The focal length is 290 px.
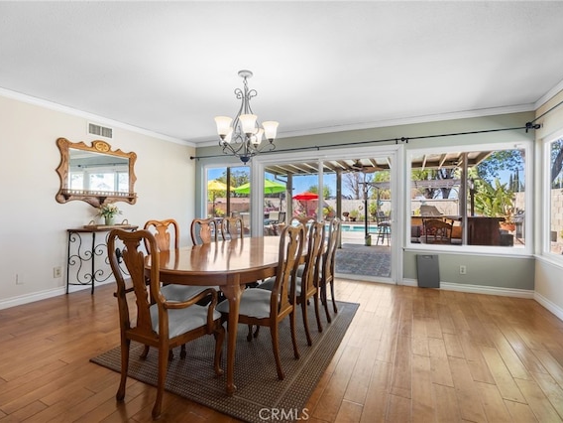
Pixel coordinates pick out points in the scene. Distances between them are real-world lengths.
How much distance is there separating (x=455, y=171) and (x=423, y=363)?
305 centimetres

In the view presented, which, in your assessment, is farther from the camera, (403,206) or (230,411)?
(403,206)

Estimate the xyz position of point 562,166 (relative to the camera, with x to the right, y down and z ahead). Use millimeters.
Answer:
(3073, -494, 3329)

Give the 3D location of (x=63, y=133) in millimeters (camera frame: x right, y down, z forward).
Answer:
(-2862, -1022, 3761)

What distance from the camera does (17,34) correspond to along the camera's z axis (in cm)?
217

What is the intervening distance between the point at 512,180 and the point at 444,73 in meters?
2.05

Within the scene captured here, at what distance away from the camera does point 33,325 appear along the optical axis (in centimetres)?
279

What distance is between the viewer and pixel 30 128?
3.42 meters

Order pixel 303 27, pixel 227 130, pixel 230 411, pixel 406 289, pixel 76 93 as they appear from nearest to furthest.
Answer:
pixel 230 411
pixel 303 27
pixel 227 130
pixel 76 93
pixel 406 289

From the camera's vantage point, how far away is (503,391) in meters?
1.90

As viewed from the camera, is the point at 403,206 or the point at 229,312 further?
the point at 403,206

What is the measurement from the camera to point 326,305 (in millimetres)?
2986

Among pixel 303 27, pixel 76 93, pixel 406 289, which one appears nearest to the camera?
pixel 303 27

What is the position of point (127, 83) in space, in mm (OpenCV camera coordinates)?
(-1649, -1360, 3081)

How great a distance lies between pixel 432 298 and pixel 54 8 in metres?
4.59

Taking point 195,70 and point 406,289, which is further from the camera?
point 406,289

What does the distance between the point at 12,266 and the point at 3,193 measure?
846 mm

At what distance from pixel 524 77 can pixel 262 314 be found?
3.43 m

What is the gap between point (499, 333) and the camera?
9.06 ft

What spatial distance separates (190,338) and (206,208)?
450cm

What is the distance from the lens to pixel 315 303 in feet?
9.10

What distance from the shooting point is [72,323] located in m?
2.84

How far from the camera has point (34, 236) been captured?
137 inches
